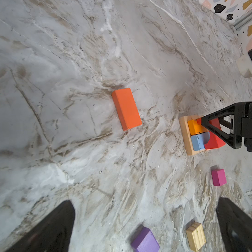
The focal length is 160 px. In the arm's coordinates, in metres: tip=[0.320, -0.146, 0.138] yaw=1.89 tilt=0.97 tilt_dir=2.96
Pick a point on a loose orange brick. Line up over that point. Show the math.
Loose orange brick: pixel (126, 108)
Spot straight below the gripper: (85, 194)
Gap right in the image ≈ 0.045 m
Gap up in the image ≈ 0.114 m
Image right, in the arm's axes = (cos(yaw), sin(yaw)) = (cos(1.89), sin(1.89)) = (-0.314, 0.949)
Image up, in the arm's axes = (-sin(yaw), cos(yaw)) = (-0.949, -0.314)
Move = gap right × image right + gap up × image up = 0.045 × (-0.314, 0.949) + 0.114 × (-0.949, -0.314) = (-0.122, 0.007) m
New position = tip + move = (0.320, -0.146) + (-0.122, 0.007) = (0.198, -0.139) m
Distance to move = √((-0.122)² + 0.007²) = 0.122 m
Lined up before the move (within 0.02 m)? 0.122 ≥ 0.02, so no
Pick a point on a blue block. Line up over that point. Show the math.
Blue block: pixel (197, 142)
Spot straight below the gripper: (85, 194)
Gap right in the image ≈ 0.198 m
Gap up in the image ≈ 0.079 m
Image right, in the arm's axes = (cos(yaw), sin(yaw)) = (cos(1.89), sin(1.89)) = (-0.314, 0.949)
Image up, in the arm's axes = (-sin(yaw), cos(yaw)) = (-0.949, -0.314)
Move = gap right × image right + gap up × image up = 0.198 × (-0.314, 0.949) + 0.079 × (-0.949, -0.314) = (-0.137, 0.163) m
New position = tip + move = (0.320, -0.146) + (-0.137, 0.163) = (0.183, 0.017) m
Distance to move = √((-0.137)² + 0.163²) = 0.213 m
Lined up before the move (within 0.02 m)? 0.213 ≥ 0.02, so no
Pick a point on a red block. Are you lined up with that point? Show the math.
Red block: pixel (215, 140)
Spot straight below the gripper: (85, 194)
Gap right in the image ≈ 0.219 m
Gap up in the image ≈ 0.082 m
Image right, in the arm's axes = (cos(yaw), sin(yaw)) = (cos(1.89), sin(1.89)) = (-0.314, 0.949)
Image up, in the arm's axes = (-sin(yaw), cos(yaw)) = (-0.949, -0.314)
Move = gap right × image right + gap up × image up = 0.219 × (-0.314, 0.949) + 0.082 × (-0.949, -0.314) = (-0.147, 0.182) m
New position = tip + move = (0.320, -0.146) + (-0.147, 0.182) = (0.173, 0.036) m
Distance to move = √((-0.147)² + 0.182²) = 0.234 m
Lined up (within 0.02 m)? 0.234 ≥ 0.02, so no
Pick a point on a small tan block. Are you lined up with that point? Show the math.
Small tan block: pixel (196, 236)
Spot straight below the gripper: (85, 194)
Gap right in the image ≈ 0.193 m
Gap up in the image ≈ -0.070 m
Image right, in the arm's axes = (cos(yaw), sin(yaw)) = (cos(1.89), sin(1.89)) = (-0.314, 0.949)
Image up, in the arm's axes = (-sin(yaw), cos(yaw)) = (-0.949, -0.314)
Move = gap right × image right + gap up × image up = 0.193 × (-0.314, 0.949) + (-0.070) × (-0.949, -0.314) = (0.006, 0.205) m
New position = tip + move = (0.320, -0.146) + (0.006, 0.205) = (0.326, 0.059) m
Distance to move = √(0.006² + 0.205²) = 0.205 m
Lined up (within 0.02 m)? 0.205 ≥ 0.02, so no
